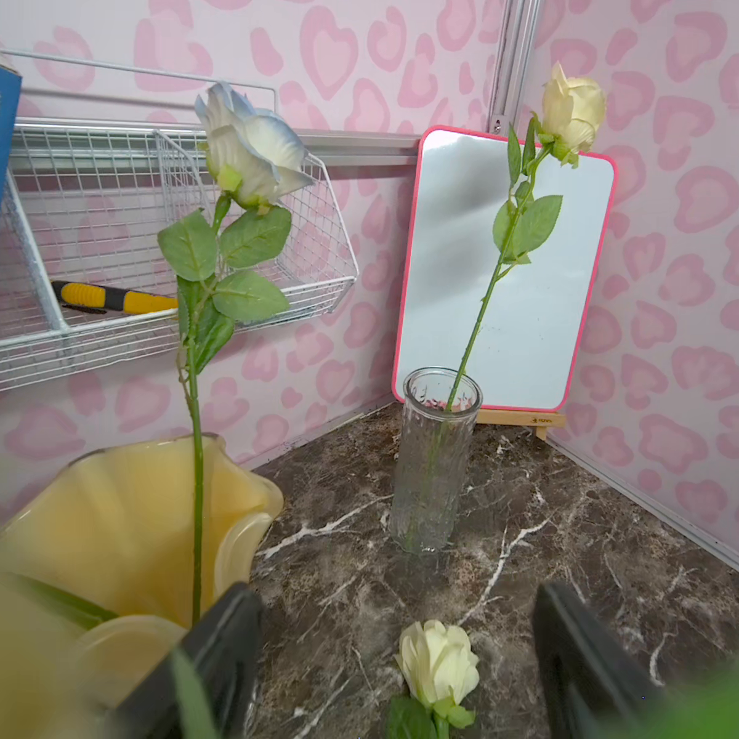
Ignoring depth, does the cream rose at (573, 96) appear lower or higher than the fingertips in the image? In the image, the cream rose at (573, 96) appears higher than the fingertips.
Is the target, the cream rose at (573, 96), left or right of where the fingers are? Right, as far as I can tell.
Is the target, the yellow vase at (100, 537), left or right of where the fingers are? Left, as far as I can tell.
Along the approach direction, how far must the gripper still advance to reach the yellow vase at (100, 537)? Something like 12.1cm.
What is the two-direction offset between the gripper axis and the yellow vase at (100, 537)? It's 18.2cm to the left and 11.4cm down.
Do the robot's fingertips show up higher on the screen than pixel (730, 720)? Yes.
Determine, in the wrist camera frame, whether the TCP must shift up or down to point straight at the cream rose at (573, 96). Shift up.
